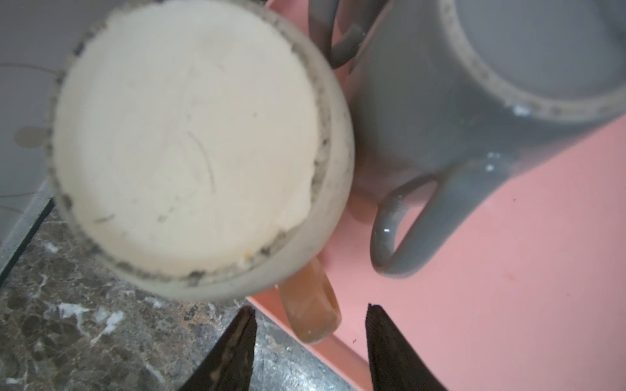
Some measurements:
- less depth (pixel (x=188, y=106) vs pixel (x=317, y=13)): pixel (x=188, y=106)
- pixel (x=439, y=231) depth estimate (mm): 73
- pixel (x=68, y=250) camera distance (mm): 147
